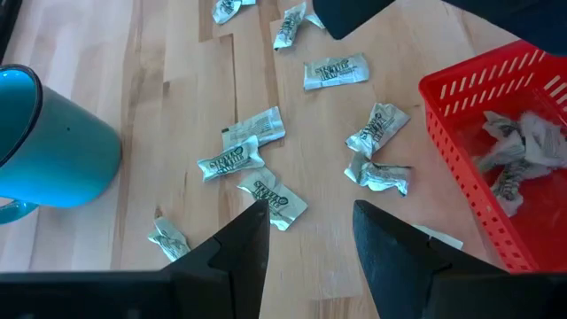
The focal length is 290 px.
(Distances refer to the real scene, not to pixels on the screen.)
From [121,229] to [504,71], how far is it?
1.118 feet

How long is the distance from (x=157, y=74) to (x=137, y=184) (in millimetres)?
133

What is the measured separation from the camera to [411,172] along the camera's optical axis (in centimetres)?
22.5

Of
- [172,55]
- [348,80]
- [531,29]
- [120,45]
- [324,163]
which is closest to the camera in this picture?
[531,29]

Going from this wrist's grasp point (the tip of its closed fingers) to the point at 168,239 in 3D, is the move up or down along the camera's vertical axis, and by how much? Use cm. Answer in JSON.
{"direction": "down", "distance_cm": 4.8}

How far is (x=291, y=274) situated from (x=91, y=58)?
37.2 cm

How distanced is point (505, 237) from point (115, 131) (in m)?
0.355

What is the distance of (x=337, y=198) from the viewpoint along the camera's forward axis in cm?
23.3

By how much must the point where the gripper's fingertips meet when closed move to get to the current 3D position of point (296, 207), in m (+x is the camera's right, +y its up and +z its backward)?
(-0.002, -0.018, -0.125)

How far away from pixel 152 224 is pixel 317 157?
6.43 inches

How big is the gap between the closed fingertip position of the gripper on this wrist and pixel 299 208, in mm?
125

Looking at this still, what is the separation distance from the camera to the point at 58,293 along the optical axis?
35 millimetres

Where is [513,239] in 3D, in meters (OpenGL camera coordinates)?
(0.119, -0.041, -0.149)

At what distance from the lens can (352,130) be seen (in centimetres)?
25.0

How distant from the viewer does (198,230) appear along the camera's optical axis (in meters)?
0.251

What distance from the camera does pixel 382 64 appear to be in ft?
0.874

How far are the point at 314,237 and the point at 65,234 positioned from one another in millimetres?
250

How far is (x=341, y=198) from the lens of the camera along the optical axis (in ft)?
0.761

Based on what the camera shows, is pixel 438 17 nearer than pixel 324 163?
No

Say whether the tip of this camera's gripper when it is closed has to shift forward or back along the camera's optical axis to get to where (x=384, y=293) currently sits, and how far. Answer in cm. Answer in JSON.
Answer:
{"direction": "back", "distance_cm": 2.9}

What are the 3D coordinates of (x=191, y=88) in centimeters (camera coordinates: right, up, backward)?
(-10.3, 8.1, -31.2)

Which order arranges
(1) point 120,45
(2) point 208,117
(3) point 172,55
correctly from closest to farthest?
1. (2) point 208,117
2. (3) point 172,55
3. (1) point 120,45

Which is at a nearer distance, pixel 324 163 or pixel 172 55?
pixel 324 163

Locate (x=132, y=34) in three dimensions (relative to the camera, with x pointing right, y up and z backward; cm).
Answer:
(-19.9, 16.6, -36.9)

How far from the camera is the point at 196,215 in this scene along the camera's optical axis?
25.6cm

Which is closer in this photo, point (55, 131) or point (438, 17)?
point (55, 131)

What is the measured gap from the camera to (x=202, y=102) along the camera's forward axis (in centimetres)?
30.1
